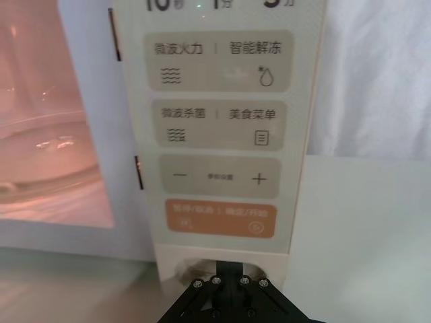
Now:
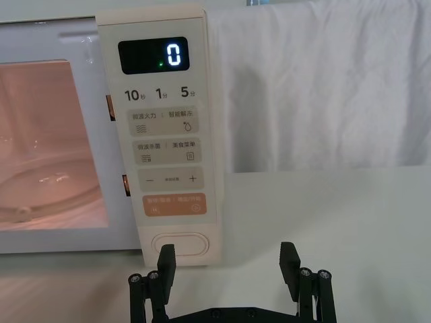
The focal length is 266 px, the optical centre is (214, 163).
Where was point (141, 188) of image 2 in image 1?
[163, 186]
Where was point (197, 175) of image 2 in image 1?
[269, 174]
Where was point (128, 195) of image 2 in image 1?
[143, 188]
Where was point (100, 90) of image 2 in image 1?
out of view
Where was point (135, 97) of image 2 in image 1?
[162, 5]
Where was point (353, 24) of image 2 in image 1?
out of view
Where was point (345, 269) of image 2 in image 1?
out of view
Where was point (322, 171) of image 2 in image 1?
[405, 163]
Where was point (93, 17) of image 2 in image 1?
out of view
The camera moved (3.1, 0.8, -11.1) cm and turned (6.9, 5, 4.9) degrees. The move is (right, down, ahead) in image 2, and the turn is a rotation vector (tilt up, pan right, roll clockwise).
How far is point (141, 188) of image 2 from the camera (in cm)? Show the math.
Same point in image 1: (163, 186)
Lens distortion: small
With the camera's turn undone = (163, 186) rotated by (-6.9, -5, -4.9) degrees = (141, 225)
Parallax in y = 225 - 188 = 37 px
Pixels from centre = 225 - 163 = 62 px
Depth = (focal length * move down - pixels from centre * move ahead) / parallax = (266 * 0.8 - 62 * (-11.1)) / 37 = (212.8 - (-688.2)) / 37 = 901 / 37 = 24.4 cm
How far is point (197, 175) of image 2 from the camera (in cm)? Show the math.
Same point in image 1: (269, 174)
Lens distortion: small
With the camera's turn undone = (269, 174) rotated by (-6.9, -5, -4.9) degrees = (248, 202)
Parallax in x = 248 - 197 = 51 px
Pixels from centre = 248 - 214 = 34 px
Depth = (focal length * move right - pixels from centre * move ahead) / parallax = (266 * 3.1 - 34 * (-11.1)) / 51 = (824.6 - (-377.4)) / 51 = 1202 / 51 = 23.6 cm
